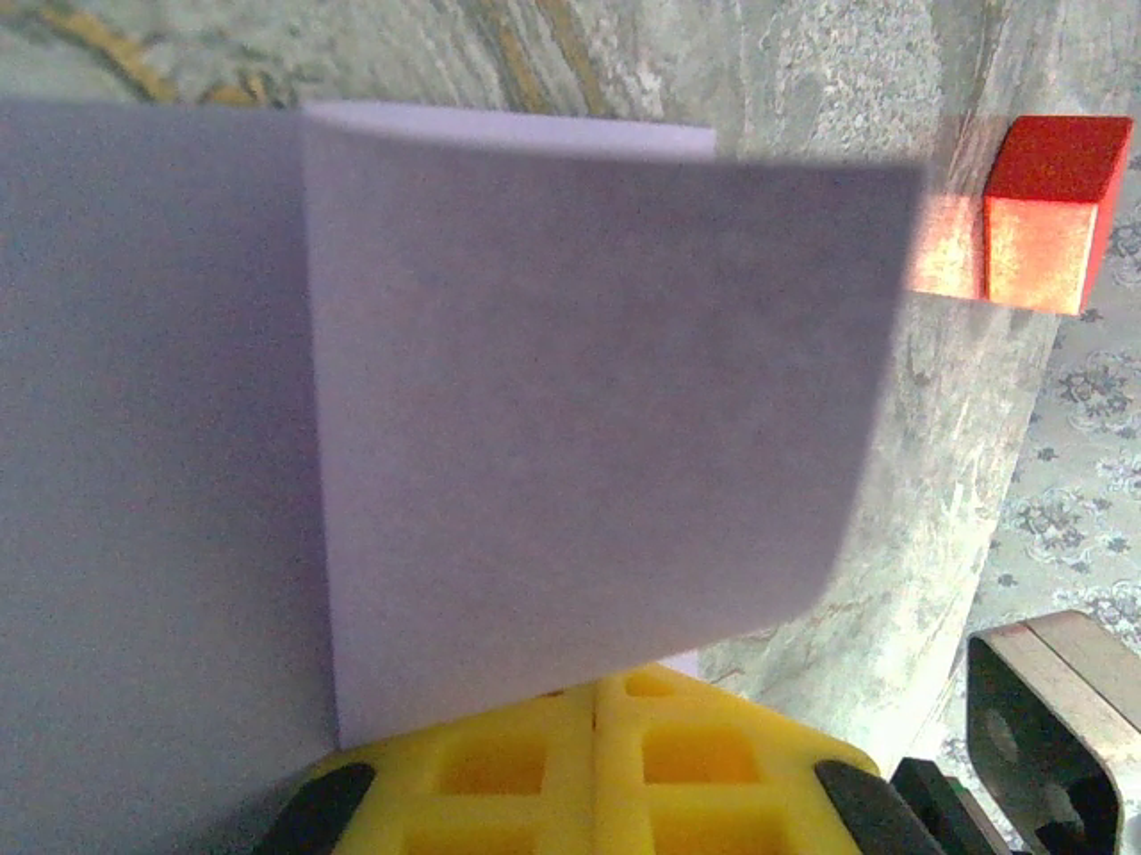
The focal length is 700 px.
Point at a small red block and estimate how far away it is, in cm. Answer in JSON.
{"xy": [1059, 168], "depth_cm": 19.7}
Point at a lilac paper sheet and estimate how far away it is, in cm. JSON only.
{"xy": [599, 366], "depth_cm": 5.5}
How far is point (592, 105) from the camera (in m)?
0.069
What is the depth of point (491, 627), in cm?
6.3
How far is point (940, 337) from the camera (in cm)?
21.3
